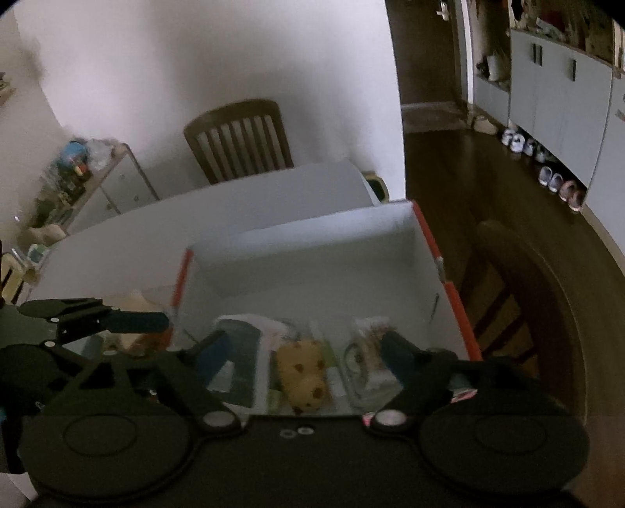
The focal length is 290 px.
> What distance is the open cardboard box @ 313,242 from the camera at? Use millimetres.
356 mm from the camera.
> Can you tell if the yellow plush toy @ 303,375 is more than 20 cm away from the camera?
Yes
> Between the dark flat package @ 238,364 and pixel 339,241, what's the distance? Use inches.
Best guess: 7.3 in.
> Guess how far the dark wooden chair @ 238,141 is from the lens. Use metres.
Around 1.204 m.
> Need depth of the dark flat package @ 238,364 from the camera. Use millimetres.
The depth is 294 mm.
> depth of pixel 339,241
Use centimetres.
The camera is 35.4 cm from pixel 339,241.
